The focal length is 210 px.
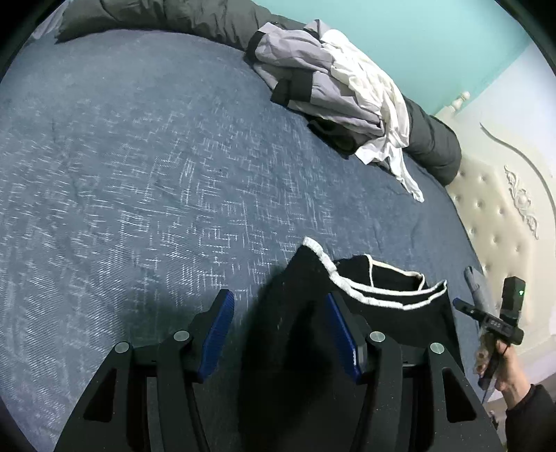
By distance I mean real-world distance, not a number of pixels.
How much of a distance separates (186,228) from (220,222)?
32mm

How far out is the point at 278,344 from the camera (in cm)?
13.9

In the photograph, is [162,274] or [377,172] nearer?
[162,274]

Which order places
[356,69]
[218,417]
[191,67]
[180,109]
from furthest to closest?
[356,69] → [191,67] → [180,109] → [218,417]

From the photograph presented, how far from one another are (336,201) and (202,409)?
0.285 m

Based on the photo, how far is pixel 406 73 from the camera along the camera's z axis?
715mm

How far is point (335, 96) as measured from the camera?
1.067 ft

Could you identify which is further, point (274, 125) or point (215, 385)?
point (274, 125)

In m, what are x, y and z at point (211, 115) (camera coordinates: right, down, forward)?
(-0.087, -0.160, 0.238)

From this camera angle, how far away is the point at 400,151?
52.0 cm

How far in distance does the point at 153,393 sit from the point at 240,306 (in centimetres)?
9.5

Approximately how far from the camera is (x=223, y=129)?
0.779 ft

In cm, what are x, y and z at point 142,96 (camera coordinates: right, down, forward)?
(-17.5, -18.2, 19.1)

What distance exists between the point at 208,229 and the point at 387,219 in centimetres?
32.6

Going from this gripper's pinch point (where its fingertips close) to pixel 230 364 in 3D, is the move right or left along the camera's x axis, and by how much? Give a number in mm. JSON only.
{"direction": "left", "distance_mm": 34}

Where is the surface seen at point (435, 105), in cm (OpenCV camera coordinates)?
(96.6, -80.8, 86.1)

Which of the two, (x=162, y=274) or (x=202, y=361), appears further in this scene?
(x=162, y=274)

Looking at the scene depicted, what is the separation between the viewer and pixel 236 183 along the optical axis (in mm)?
208

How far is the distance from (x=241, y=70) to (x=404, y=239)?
1.623 feet

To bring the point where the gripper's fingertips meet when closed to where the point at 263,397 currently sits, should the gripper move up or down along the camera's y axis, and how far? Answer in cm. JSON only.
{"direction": "down", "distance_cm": 7.7}

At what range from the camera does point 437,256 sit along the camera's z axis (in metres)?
0.452

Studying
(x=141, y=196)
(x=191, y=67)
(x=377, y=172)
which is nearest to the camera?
(x=141, y=196)

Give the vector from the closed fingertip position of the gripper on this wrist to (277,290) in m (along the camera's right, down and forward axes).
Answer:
(0.000, 0.005, 0.029)

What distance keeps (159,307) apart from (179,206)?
0.084 meters

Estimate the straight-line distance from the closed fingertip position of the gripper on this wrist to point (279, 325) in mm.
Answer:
32

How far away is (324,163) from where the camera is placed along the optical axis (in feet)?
1.080

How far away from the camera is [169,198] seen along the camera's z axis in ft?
0.531
